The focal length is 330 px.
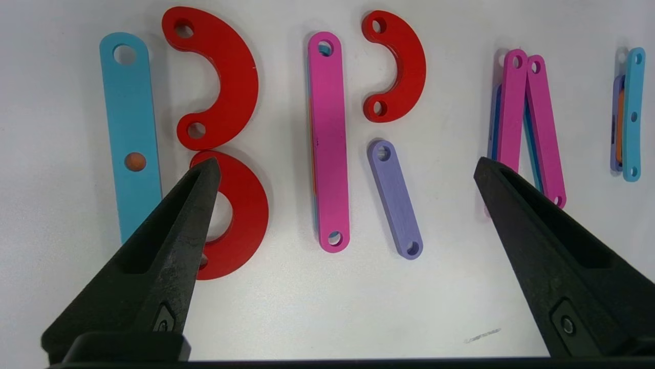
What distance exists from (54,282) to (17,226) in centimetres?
3.2

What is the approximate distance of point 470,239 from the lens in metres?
0.258

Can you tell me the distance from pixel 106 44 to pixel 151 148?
51 millimetres

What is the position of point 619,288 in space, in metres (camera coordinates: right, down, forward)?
(0.062, 0.022, 0.068)

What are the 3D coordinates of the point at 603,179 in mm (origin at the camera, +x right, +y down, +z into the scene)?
(264, -2, 309)

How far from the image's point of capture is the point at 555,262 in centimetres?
7.8

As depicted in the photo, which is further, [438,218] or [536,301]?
[438,218]

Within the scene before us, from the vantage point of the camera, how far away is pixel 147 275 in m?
0.071

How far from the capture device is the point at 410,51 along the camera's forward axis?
8.37 inches

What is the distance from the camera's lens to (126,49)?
0.158 meters

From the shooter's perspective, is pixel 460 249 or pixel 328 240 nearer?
pixel 328 240

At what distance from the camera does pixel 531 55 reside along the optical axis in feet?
0.854

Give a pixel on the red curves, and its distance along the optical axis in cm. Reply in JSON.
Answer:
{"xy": [246, 214], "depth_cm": 18.7}

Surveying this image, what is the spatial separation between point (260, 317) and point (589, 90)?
1.083ft

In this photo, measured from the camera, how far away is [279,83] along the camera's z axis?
0.192 metres

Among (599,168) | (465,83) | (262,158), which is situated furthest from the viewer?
(599,168)

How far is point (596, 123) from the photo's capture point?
0.297 meters
